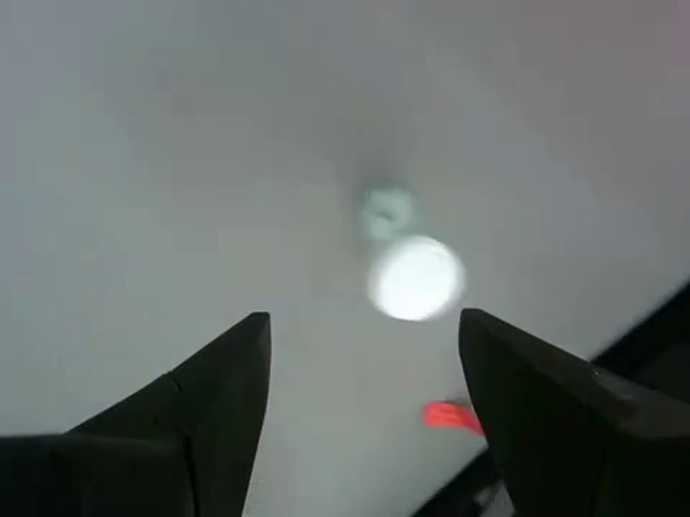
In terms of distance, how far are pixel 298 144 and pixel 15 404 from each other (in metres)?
0.211

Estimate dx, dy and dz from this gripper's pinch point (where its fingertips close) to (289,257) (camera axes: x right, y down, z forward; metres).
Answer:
(-0.032, -0.018, 0.095)

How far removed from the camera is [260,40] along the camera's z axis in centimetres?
15.8

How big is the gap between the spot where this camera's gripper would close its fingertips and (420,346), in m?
0.133

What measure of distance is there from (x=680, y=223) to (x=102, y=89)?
0.242 meters

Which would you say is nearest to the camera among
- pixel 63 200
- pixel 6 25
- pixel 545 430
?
pixel 545 430

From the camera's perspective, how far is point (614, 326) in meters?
0.237

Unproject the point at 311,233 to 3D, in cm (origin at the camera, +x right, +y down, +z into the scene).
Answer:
(-1.5, -1.1, 19.9)

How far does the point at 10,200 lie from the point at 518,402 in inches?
7.84

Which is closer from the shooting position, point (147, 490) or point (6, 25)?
point (147, 490)

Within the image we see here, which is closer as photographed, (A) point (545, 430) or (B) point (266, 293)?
(A) point (545, 430)

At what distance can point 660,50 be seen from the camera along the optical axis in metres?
0.168

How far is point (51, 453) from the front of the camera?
0.034 metres

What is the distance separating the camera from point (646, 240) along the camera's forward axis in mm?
211

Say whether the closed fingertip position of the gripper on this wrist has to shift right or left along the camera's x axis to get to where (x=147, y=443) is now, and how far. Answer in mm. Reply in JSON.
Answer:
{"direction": "left", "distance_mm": 30}

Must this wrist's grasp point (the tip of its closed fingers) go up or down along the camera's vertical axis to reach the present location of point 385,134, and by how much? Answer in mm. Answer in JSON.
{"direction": "up", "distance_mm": 65}

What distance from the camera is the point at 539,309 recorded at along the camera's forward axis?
0.747 feet

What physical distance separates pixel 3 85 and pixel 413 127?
14.8 cm

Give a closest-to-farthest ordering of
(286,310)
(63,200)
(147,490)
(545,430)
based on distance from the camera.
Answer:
(147,490)
(545,430)
(63,200)
(286,310)

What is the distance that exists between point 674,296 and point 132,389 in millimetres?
276

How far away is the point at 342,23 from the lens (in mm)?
157

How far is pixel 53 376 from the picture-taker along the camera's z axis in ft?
0.768

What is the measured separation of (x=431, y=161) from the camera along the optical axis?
7.28 inches

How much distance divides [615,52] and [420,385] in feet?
0.571

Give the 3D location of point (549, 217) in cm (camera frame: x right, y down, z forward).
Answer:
(8.7, -1.8, 20.1)

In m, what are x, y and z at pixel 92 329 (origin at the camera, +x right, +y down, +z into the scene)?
(-0.121, 0.034, 0.219)

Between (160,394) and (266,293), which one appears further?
(266,293)
